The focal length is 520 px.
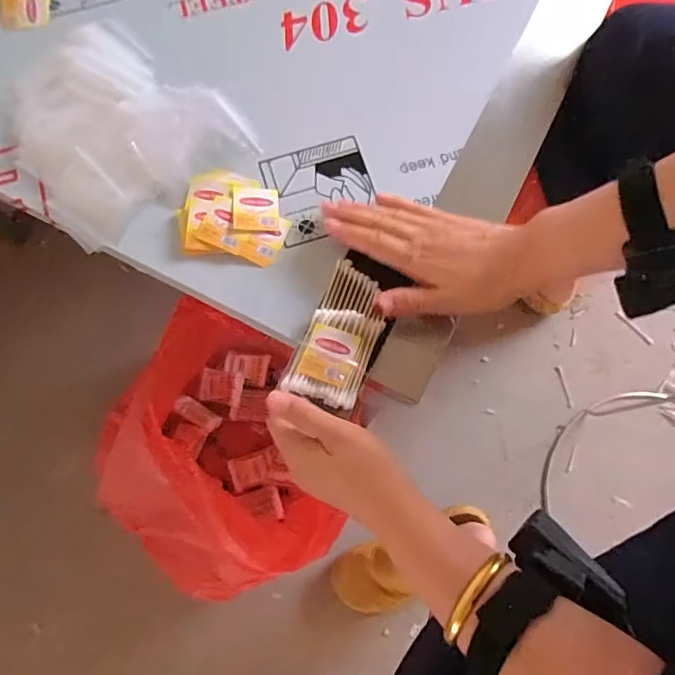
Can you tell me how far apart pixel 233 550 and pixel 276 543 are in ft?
0.161

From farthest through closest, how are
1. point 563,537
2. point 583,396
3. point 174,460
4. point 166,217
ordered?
point 583,396, point 174,460, point 166,217, point 563,537

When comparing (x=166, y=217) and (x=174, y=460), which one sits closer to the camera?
(x=166, y=217)

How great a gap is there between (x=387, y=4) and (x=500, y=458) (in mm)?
659

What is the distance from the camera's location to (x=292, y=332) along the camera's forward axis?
0.432 meters

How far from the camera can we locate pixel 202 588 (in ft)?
2.352

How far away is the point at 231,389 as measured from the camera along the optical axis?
0.862 m

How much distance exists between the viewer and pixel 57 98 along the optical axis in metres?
0.477

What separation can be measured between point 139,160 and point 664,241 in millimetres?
415

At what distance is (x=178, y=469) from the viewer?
0.613 m

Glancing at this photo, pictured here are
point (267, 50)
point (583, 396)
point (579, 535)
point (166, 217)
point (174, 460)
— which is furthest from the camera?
point (583, 396)

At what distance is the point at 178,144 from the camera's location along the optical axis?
1.538 feet

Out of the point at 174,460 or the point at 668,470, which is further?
the point at 668,470

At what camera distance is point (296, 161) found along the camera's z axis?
473 millimetres

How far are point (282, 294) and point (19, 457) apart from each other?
28.19 inches

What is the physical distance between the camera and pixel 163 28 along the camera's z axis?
1.692 feet

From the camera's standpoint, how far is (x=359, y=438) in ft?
1.197

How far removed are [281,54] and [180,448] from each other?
45.3cm

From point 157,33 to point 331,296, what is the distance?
0.329 meters

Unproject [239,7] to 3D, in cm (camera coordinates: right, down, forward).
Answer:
(-9.9, -33.2, 52.0)

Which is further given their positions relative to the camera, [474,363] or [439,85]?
[474,363]

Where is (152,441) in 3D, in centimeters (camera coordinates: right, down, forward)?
(-22.2, 12.4, 61.9)

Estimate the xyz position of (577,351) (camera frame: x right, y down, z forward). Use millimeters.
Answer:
(418, 24, 898)
